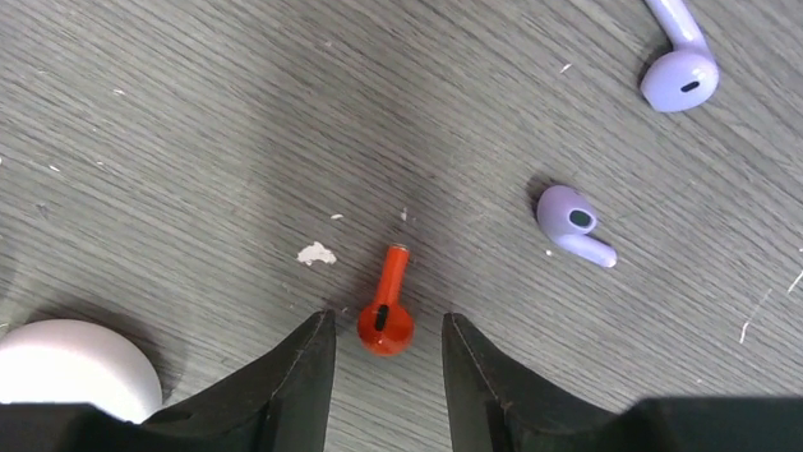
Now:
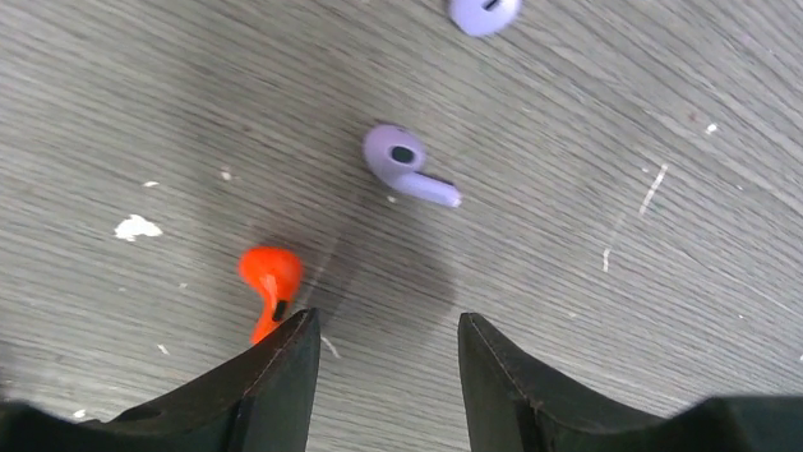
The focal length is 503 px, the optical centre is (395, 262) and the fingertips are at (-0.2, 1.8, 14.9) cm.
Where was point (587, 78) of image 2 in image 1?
[760, 157]
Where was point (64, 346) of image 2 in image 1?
[231, 350]
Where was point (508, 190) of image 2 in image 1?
[661, 256]
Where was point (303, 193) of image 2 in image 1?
[469, 238]
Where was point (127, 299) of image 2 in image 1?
[293, 315]
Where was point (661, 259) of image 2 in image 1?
[801, 338]
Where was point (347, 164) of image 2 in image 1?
[515, 216]
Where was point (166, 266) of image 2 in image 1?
[333, 290]
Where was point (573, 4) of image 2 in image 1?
[761, 87]
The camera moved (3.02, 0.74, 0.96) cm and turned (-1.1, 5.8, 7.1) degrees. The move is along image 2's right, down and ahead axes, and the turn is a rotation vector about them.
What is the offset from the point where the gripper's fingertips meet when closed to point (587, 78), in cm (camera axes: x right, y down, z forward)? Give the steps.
Match in image 1: (760, 157)
Lens distortion: small
Without the rotation = (760, 157) rotated by (1.1, -5.8, -7.1) degrees = (674, 115)
Parallax in x = 674 - 587 = 87 px
Pixels from centre = 674 - 395 = 279 px
Depth = (focal length · move right - pixels from centre · move ahead) / parallax = (503 · 3.02 - 279 · 0.96) / 87 = (1519.06 - 267.84) / 87 = 1251.22 / 87 = 14.4 cm
Right of the camera = (x - centre x) · depth / focal length = (587 - 395) · 14.4 / 503 = 5.5 cm
Down from the camera = (y - centre y) · depth / focal length = (78 - 262) · 14.4 / 503 = -5.3 cm
Offset = (right, down, depth) - fingertips = (5.5, -5.3, 14.4) - (-0.2, 1.8, 14.9) = (5.7, -7.1, -0.5) cm
Between the fingers? no
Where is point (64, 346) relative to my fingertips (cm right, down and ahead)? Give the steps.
Match in image 1: (231, 350)
Lens distortion: small
Without the rotation = (231, 350) rotated by (1.1, -5.8, -7.1) degrees = (186, 367)
Parallax in x = 186 - 64 = 122 px
Pixels from centre = 186 - 395 = -209 px
Depth = (focal length · move right - pixels from centre · move ahead) / parallax = (503 · 3.02 - (-209) · 0.96) / 122 = (1519.06 - (-200.64)) / 122 = 1719.7 / 122 = 14.1 cm
Right of the camera = (x - centre x) · depth / focal length = (64 - 395) · 14.1 / 503 = -9.3 cm
Down from the camera = (y - centre y) · depth / focal length = (346 - 262) · 14.1 / 503 = 2.4 cm
Offset = (right, down, depth) - fingertips = (-9.3, 2.4, 14.1) - (-0.2, 1.8, 14.9) = (-9.1, 0.6, -0.8) cm
Between the fingers? no
